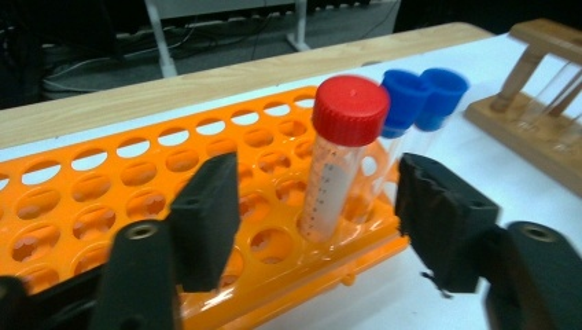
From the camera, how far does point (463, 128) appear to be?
270 millimetres

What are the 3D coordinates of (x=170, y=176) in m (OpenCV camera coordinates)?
(-0.062, 0.006, 0.154)

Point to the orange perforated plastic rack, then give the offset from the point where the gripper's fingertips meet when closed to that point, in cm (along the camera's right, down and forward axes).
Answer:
(124,206), offset (-8.9, 1.3, 2.7)

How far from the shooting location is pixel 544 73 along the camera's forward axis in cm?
35.0

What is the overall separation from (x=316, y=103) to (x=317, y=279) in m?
0.10

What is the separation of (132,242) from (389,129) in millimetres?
83

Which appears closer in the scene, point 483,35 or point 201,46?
point 483,35

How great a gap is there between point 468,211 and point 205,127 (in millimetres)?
170

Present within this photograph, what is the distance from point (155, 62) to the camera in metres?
1.59

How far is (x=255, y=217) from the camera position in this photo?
5.52 inches

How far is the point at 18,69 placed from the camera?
3.895ft

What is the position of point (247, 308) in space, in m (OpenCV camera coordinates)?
(-0.017, 0.058, 0.120)

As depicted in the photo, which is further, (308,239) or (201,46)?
(201,46)

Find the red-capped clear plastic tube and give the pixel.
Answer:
(341, 156)

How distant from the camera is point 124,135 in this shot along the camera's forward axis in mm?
174

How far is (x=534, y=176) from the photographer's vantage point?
0.23m

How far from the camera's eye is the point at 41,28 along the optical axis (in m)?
1.42

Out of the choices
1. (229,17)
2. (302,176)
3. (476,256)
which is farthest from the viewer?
(229,17)

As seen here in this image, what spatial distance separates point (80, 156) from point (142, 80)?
1503 millimetres
